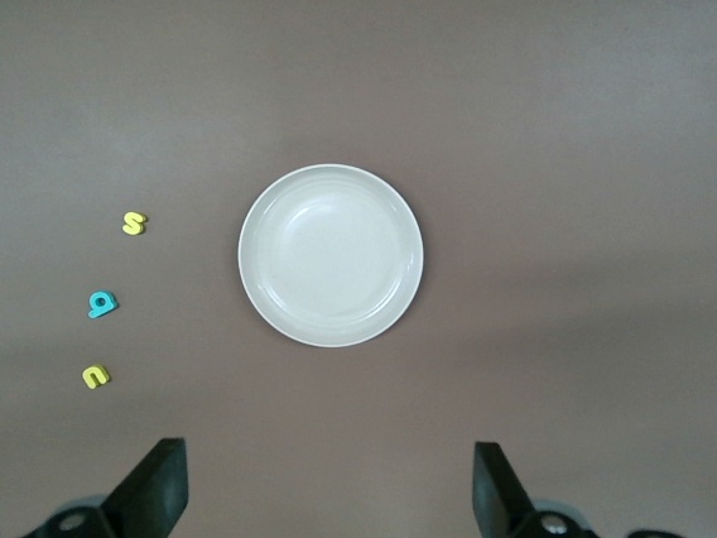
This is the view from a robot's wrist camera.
What's the camera's distance to the surface at (352, 359)? A rough figure will do. Tell me briefly.
Answer: About 569 mm from the camera.
Please verify whether the lens is less than 420 mm from the surface at (561, 307). Reply YES or NO.
Answer: NO.
what is distance of the surface at (668, 114) to the camera
A rough figure will do. Tell me briefly.
Answer: Depth: 519 mm.
Could you work out the distance between the surface at (138, 123) and the surface at (383, 48)? A rough figure will do. Tell me briefly.
Answer: Straight line: 273 mm.
distance camera the surface at (482, 77)
A rough figure will do. Tell me briefly.
Answer: Around 516 mm.
